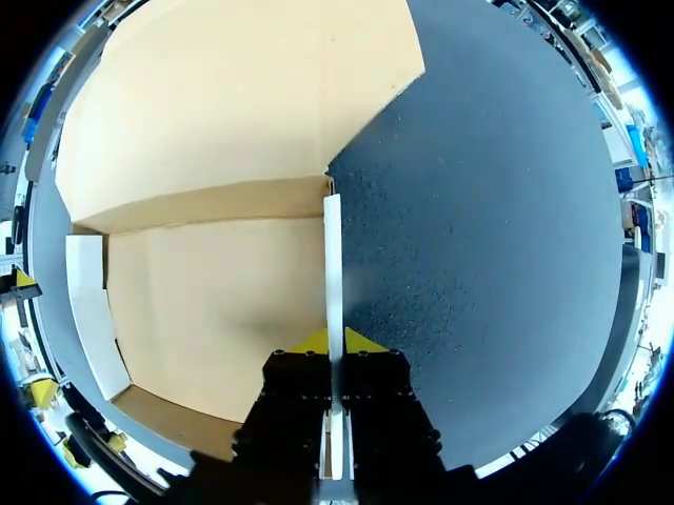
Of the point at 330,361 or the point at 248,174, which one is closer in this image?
the point at 330,361

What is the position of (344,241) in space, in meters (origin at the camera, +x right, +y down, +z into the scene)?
(0.003, -0.006, 0.109)

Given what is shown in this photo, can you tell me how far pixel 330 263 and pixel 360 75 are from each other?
116mm

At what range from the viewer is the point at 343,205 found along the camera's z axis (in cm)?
10.8

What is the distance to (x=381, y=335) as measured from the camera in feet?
0.365

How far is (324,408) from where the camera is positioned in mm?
58

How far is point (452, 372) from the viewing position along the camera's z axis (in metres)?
0.114

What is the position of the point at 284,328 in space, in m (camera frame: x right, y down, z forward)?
(-0.027, 0.038, 0.105)

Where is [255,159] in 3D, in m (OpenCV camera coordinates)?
(-0.042, -0.047, 0.099)

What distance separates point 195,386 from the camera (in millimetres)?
104

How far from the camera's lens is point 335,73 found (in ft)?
0.334

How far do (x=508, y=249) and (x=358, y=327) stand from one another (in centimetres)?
10.6

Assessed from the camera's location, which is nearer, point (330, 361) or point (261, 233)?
point (330, 361)

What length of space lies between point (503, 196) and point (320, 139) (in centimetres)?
11.8

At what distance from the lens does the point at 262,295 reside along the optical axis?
10.4 centimetres

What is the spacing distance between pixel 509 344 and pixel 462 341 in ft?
0.159

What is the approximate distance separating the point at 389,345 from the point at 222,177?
0.410ft

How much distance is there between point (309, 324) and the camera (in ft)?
0.342

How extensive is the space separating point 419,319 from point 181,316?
0.137 metres

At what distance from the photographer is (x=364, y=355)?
0.256 ft
